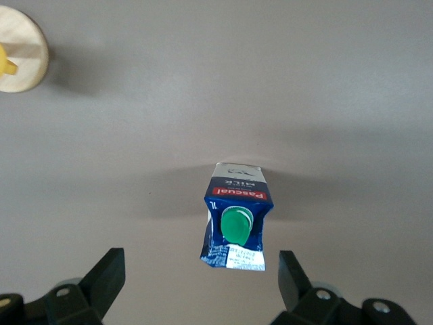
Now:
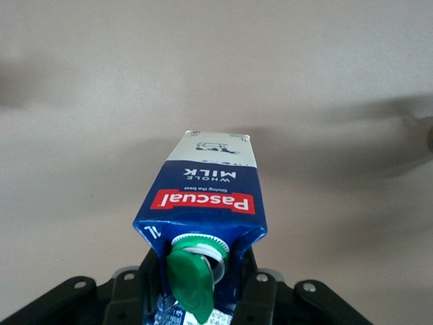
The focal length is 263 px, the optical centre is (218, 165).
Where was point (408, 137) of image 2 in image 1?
out of view
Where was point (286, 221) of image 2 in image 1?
[346, 240]
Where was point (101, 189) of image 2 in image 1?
[160, 186]
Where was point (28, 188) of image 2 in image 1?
[86, 177]
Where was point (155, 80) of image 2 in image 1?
[233, 82]
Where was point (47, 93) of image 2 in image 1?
[122, 84]
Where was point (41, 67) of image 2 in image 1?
[120, 57]
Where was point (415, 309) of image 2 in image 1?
out of view
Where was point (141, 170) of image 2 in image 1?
[205, 171]
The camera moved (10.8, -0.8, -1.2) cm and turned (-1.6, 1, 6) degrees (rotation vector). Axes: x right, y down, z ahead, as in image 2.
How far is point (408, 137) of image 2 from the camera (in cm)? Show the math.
In image 1: out of view, so can't triangulate
Depth ≈ 44.8 cm
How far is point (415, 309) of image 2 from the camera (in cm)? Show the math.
In image 1: out of view, so can't triangulate
Depth ≈ 52.6 cm
